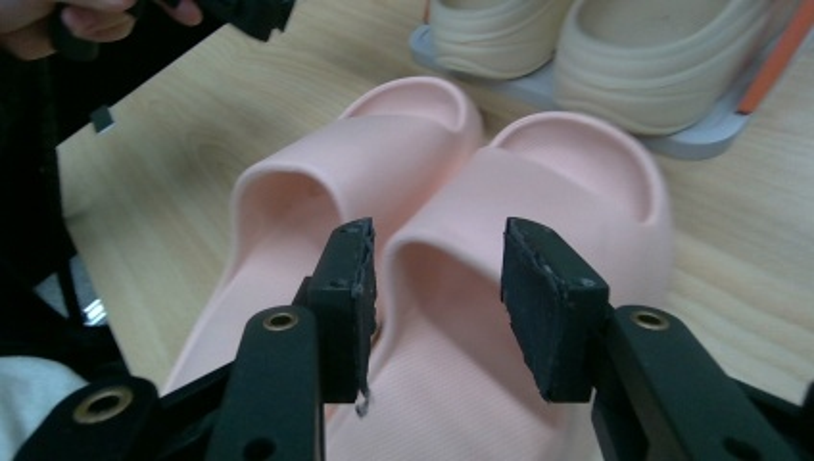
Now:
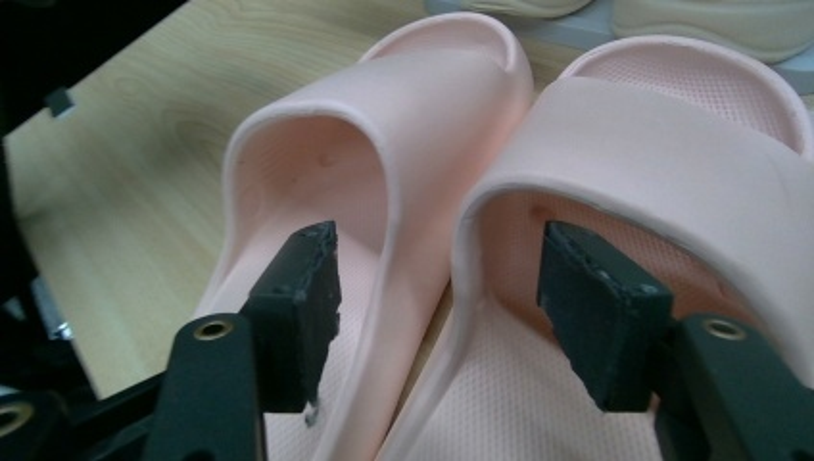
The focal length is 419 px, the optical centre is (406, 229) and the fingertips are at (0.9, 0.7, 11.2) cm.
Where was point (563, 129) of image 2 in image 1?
[467, 194]
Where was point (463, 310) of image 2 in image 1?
[392, 321]
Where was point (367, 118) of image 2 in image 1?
[330, 179]
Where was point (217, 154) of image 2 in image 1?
[230, 177]
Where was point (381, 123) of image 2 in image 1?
[340, 183]
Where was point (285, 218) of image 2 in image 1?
[278, 238]
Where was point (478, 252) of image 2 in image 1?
[403, 279]
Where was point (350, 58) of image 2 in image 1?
[344, 98]
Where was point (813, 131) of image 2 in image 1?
[660, 200]
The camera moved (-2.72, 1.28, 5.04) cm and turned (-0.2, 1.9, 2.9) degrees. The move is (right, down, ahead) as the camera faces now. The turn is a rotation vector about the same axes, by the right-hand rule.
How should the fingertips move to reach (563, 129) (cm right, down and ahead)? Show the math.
In image 1: (467, 194)
Lens distortion: small
With the camera's turn undone = (467, 194) rotated by (0.2, -1.9, -2.9) degrees = (451, 190)
Disparity in x = 451 - 563 = -112 px
Pixels from centre = 451 - 406 = 45 px
Depth = (focal length * move right - pixels from centre * move ahead) / disparity = (419 * (-2.72) - 45 * 5.04) / (-112) = (-1139.68 - 226.8) / (-112) = -1366.48 / (-112) = 12.2 cm
Right of the camera = (x - centre x) * depth / focal length = (563 - 406) * 12.2 / 419 = 4.6 cm
Down from the camera = (y - centre y) * depth / focal length = (129 - 229) * 12.2 / 419 = -2.9 cm
From the fingertips = (right, down, depth) - fingertips = (4.6, -2.9, 12.2) - (0.9, 0.7, 11.2) = (3.7, -3.6, 1.0) cm
Between the fingers? no
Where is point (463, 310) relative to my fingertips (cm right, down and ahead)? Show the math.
In image 1: (392, 321)
Lens distortion: small
With the camera's turn undone = (392, 321) rotated by (0.2, -1.9, -2.9) degrees = (383, 321)
Disparity in x = 383 - 463 = -80 px
Pixels from centre = 383 - 406 = -23 px
Depth = (focal length * move right - pixels from centre * move ahead) / disparity = (419 * (-2.72) - (-23) * 5.04) / (-80) = (-1139.68 - (-115.92)) / (-80) = -1023.76 / (-80) = 12.8 cm
Right of the camera = (x - centre x) * depth / focal length = (463 - 406) * 12.8 / 419 = 1.7 cm
Down from the camera = (y - centre y) * depth / focal length = (310 - 229) * 12.8 / 419 = 2.5 cm
From the fingertips = (right, down, depth) - fingertips = (1.7, 2.5, 12.8) - (0.9, 0.7, 11.2) = (0.8, 1.8, 1.6) cm
Between the fingers? no
